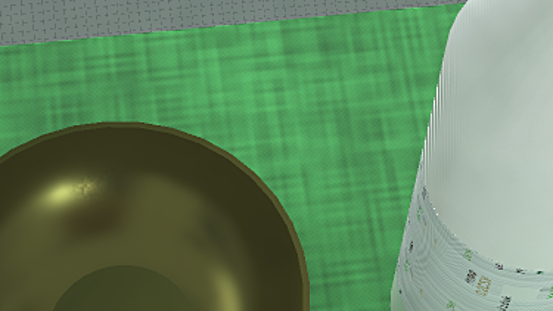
Could you tell me how far apart the bowl located at 109,307 and the bottle located at 540,151 really are? Answer in a sentence.
My estimate is 29.0 cm.

Which of the bottle located at 540,151 and the bowl located at 109,307 is the camera farther from? Answer in a sentence.
I think the bowl.

Now find how far pixel 513,93 is from pixel 174,235. Tell me briefly.
27.9 cm

